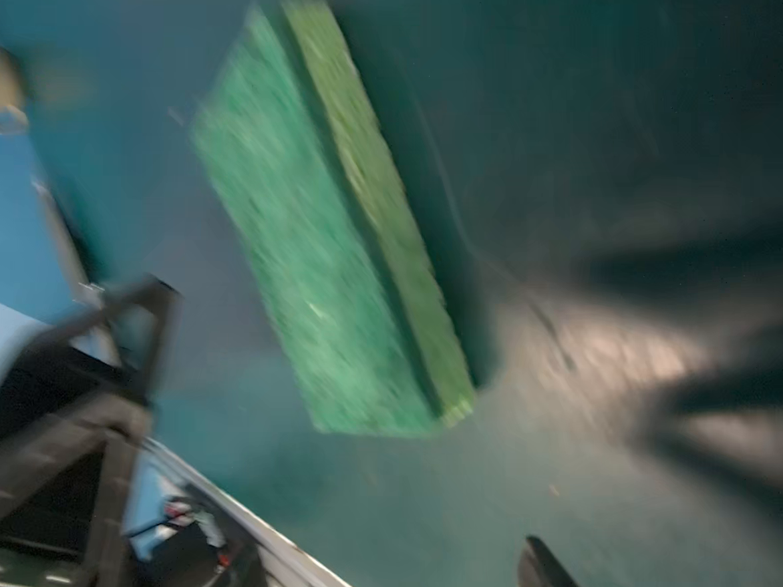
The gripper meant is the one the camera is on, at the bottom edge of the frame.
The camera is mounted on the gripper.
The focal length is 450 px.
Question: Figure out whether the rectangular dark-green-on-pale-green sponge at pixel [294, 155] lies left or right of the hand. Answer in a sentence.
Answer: The side of the gripper that the rectangular dark-green-on-pale-green sponge at pixel [294, 155] is on is the left.

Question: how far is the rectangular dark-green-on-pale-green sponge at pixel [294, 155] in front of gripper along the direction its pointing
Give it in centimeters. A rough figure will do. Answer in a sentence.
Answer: Depth-wise, along the approach, the rectangular dark-green-on-pale-green sponge at pixel [294, 155] lies in front of the fingers by 8 cm.

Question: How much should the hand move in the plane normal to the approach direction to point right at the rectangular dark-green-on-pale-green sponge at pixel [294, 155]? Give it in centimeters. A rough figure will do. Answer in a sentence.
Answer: To center the rectangular dark-green-on-pale-green sponge at pixel [294, 155] on the tool axis, the gripper moves 3 cm left and 7 cm up.

